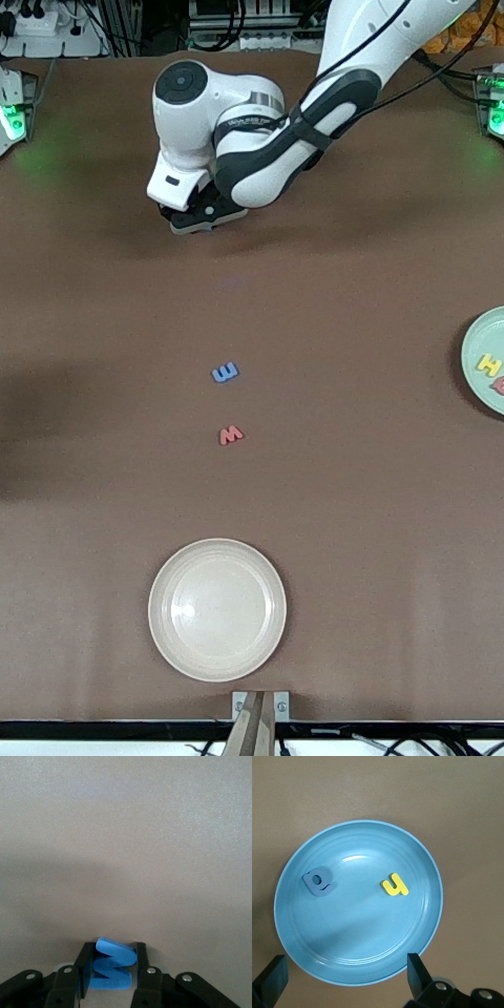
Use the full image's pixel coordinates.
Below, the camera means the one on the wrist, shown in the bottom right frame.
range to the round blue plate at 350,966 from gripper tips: 102 mm
